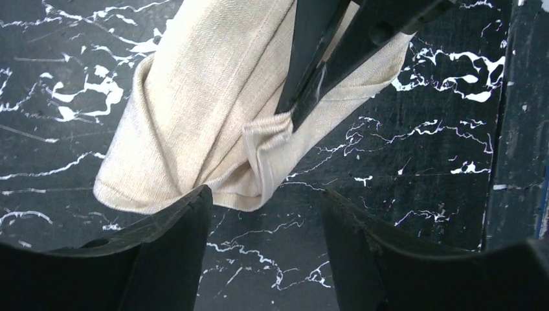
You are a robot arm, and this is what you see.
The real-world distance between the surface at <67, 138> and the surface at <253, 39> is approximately 5.3 in.
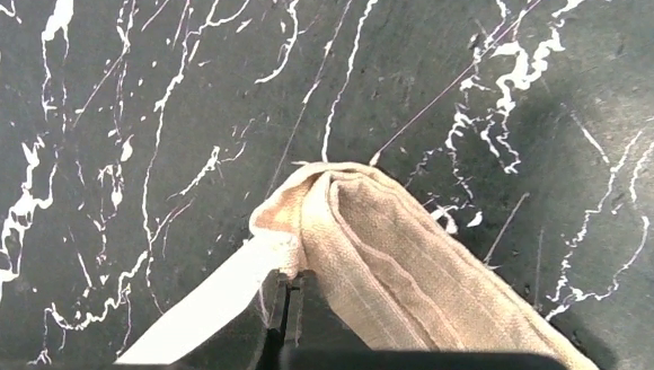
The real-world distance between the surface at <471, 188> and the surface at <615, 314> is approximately 2.3 in.
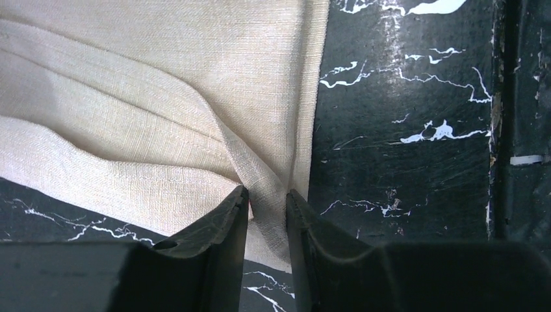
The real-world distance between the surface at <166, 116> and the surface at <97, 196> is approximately 2.9 in.
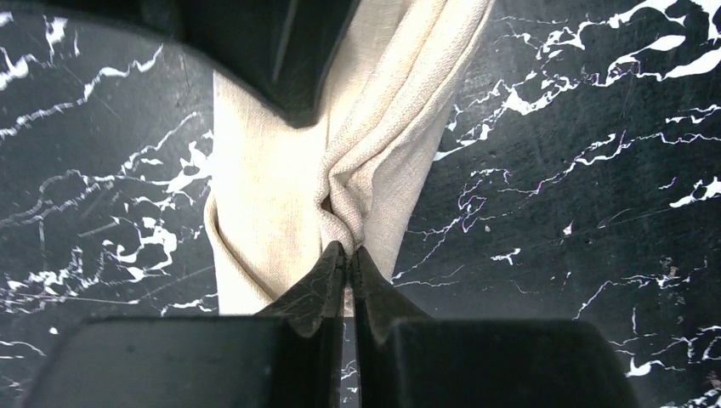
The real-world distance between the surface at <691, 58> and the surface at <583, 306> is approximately 5.3 in.
